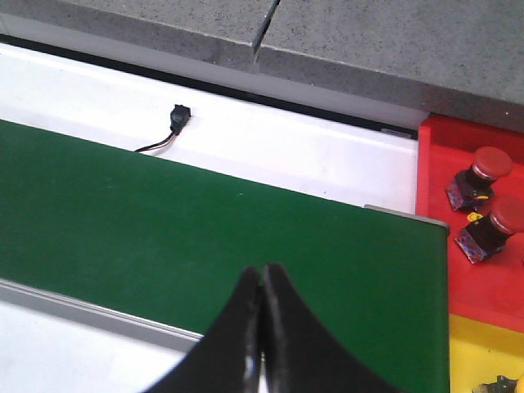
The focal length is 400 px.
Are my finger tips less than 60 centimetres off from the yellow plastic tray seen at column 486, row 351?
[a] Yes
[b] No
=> [a]
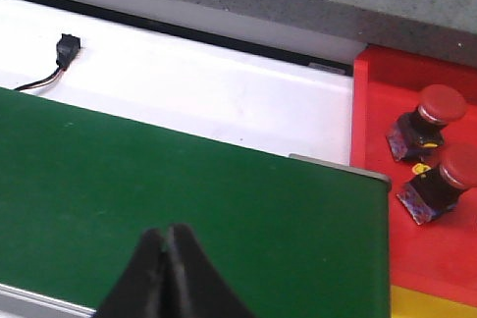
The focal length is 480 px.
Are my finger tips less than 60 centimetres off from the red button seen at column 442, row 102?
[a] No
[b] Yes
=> [b]
